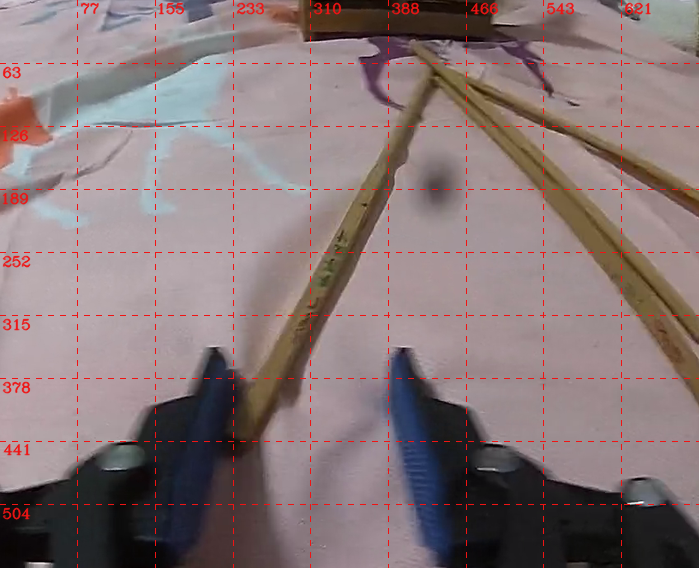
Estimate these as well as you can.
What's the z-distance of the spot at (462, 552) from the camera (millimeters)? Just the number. 69
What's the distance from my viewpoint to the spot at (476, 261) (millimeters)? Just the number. 165
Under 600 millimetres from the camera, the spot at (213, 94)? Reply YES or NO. YES
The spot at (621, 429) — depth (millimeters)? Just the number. 120
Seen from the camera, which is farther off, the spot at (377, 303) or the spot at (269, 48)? spot at (269, 48)
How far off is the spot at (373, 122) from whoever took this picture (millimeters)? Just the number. 231
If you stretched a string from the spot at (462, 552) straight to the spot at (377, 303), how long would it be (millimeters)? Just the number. 89
